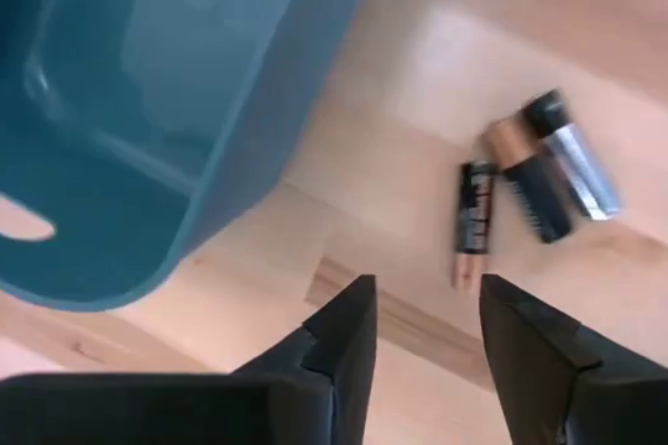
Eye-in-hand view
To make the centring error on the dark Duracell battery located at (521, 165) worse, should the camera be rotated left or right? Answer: left
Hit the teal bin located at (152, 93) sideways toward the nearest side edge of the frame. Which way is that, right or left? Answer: left
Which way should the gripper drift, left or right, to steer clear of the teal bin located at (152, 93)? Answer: right
